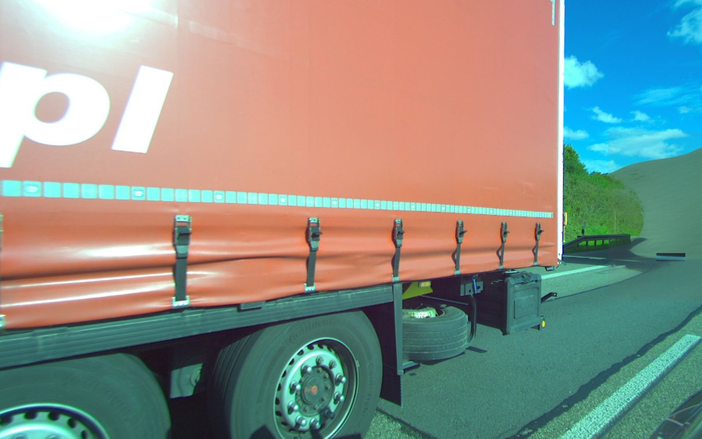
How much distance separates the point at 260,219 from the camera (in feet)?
7.79

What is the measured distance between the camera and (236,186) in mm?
2292

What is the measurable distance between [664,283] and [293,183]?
10.7 m

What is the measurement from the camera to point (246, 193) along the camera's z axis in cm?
206

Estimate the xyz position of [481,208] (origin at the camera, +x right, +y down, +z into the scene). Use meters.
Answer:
(0.98, -0.08, 3.04)

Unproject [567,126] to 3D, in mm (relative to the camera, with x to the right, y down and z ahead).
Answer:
(2279, -940, 4237)

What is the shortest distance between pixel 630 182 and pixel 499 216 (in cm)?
1330

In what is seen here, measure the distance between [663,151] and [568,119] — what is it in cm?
1234

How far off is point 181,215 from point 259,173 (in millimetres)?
505

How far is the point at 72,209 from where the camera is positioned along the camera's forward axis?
5.77 feet

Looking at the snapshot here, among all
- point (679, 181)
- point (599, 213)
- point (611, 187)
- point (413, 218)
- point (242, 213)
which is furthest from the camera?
point (611, 187)

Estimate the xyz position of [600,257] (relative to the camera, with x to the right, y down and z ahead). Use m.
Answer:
(9.97, 1.47, 16.11)

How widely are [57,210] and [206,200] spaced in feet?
2.00

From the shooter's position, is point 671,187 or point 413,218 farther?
point 671,187

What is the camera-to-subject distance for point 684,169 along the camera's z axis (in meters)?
12.6

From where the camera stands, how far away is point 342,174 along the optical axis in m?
2.26

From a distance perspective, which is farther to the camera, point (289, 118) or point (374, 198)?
point (374, 198)

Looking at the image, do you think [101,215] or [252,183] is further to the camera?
[252,183]

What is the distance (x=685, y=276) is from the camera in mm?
10887

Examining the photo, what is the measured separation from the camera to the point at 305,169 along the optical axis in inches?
80.2

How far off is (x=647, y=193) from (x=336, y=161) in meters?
16.1

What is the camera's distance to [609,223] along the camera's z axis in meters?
37.0

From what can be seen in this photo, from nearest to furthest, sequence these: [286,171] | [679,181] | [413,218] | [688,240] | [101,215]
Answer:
[101,215], [286,171], [413,218], [688,240], [679,181]
